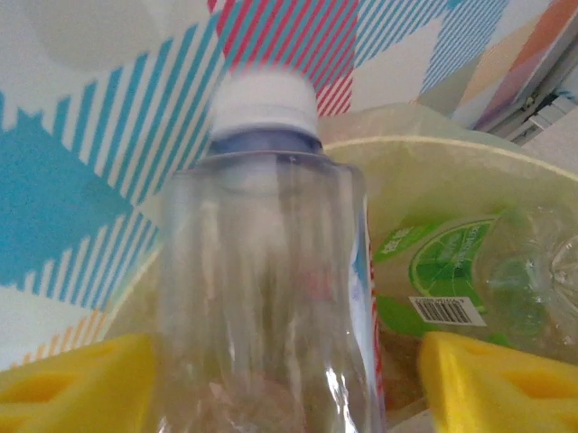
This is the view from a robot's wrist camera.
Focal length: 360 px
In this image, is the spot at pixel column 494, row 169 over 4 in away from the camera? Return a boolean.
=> True
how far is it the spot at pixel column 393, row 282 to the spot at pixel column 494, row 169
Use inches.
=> Somewhere around 3.0 in.
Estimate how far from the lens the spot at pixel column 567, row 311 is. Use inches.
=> It's 5.5 in away.
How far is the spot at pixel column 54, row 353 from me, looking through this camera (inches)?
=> The depth is 11.9 in.
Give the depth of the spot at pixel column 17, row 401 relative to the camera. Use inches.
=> Close to 2.5 in.
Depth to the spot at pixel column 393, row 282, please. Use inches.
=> Around 7.6 in.
